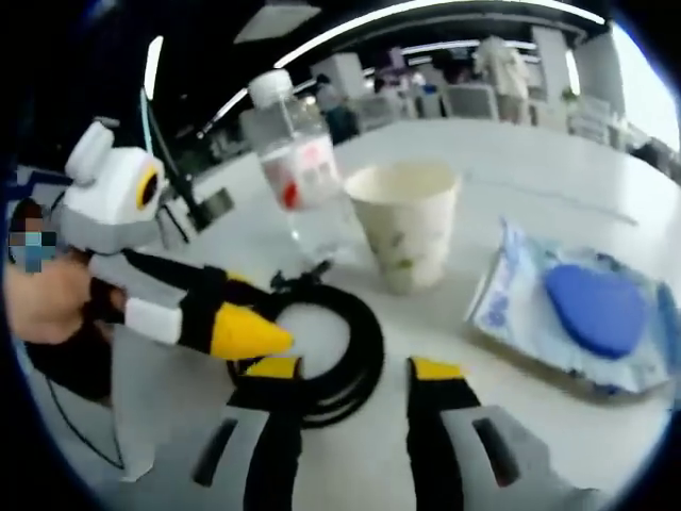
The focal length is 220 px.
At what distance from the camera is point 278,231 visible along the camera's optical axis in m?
0.301

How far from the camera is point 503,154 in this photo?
0.329 meters

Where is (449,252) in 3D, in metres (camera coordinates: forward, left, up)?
(0.183, -0.085, 0.005)

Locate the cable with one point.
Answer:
[356,346]

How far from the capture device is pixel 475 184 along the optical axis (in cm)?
26.3

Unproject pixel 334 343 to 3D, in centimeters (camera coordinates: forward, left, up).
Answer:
(14.6, 1.1, -5.7)

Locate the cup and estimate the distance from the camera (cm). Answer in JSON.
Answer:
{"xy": [410, 218], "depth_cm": 11.2}

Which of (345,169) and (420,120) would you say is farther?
(420,120)

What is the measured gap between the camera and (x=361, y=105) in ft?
7.534

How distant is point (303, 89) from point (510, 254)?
5522mm

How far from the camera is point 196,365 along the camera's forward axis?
0.504 ft

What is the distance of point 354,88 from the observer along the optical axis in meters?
3.978

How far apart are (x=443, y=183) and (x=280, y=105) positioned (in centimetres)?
12.6

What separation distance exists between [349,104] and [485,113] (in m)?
2.066

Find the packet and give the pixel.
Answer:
[585, 314]

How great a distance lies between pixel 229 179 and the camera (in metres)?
1.566

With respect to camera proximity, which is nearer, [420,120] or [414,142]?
[414,142]

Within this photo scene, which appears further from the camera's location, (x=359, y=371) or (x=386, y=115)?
(x=386, y=115)

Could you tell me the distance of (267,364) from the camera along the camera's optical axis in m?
0.094

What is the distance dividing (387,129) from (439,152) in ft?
1.394
